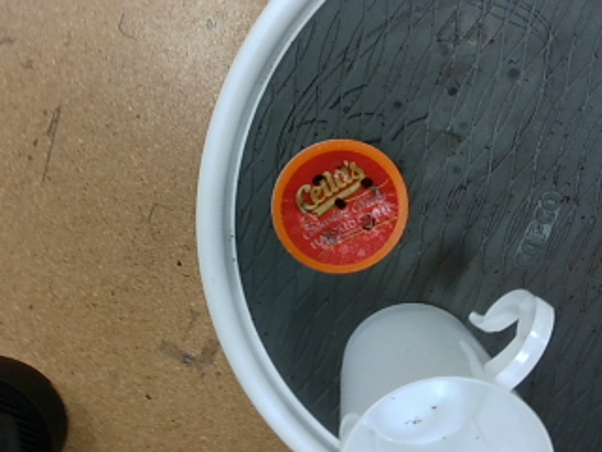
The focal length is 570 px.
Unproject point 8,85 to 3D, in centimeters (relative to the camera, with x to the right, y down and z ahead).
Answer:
(-22.1, -10.2, 42.4)

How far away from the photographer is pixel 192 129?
1.398 ft

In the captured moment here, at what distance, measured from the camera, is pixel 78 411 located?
1.596ft

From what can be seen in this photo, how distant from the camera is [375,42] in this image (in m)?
0.239

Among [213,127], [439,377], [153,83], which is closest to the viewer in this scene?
[439,377]

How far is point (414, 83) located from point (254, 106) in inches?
2.69

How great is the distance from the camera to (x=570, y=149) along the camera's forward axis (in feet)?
0.816

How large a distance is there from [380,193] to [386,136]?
4.5 centimetres

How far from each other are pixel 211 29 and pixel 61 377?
0.306 metres

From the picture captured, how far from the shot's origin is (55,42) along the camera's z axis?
16.35 inches

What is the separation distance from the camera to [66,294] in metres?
0.461

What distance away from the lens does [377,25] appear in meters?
0.238

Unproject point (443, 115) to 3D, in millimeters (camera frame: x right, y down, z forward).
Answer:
(56, -47, 246)

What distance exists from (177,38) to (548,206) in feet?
0.927

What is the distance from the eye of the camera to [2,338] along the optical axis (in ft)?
1.550

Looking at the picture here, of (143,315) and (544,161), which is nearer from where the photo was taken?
(544,161)

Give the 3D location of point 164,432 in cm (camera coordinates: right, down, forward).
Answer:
(-12.3, 17.5, 48.8)

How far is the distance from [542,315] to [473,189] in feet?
0.244

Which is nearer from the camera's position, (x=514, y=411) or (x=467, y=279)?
(x=514, y=411)

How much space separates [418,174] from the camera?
0.829 ft

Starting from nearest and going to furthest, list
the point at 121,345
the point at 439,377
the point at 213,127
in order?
1. the point at 439,377
2. the point at 213,127
3. the point at 121,345

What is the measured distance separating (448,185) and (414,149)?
0.022 metres

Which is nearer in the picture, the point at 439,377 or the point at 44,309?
the point at 439,377
